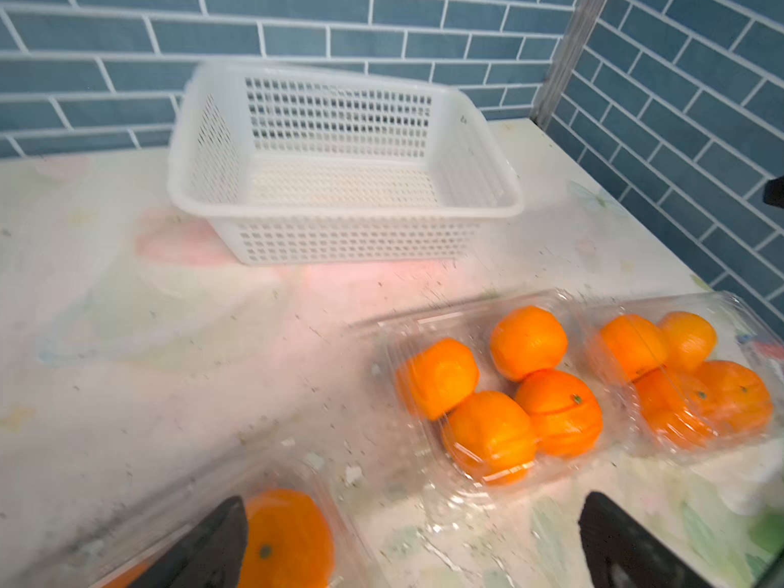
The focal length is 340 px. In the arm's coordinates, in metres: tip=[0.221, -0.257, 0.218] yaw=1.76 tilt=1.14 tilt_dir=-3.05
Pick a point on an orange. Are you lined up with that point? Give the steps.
Orange: pixel (289, 538)
Where the gripper would land if it went straight down: (356, 554)
Error right in the image: about -0.045 m
Error up in the image: about 0.003 m
Image right, in the arm's axes = (cos(yaw), sin(yaw)) = (cos(1.76), sin(1.76)) = (-0.188, 0.982)
Image up, in the arm's axes = (-sin(yaw), cos(yaw)) = (-0.982, -0.188)
Move = error right * image right + error up * image up = -0.045 * (-0.188, 0.982) + 0.003 * (-0.982, -0.188) = (0.006, -0.045) m
New position = tip + move = (0.221, -0.257) + (0.006, -0.045) = (0.227, -0.302) m
Distance to move = sqrt(0.006^2 + (-0.045)^2) = 0.045 m
Lined up (within 0.02 m)? 0.045 >= 0.02, so no
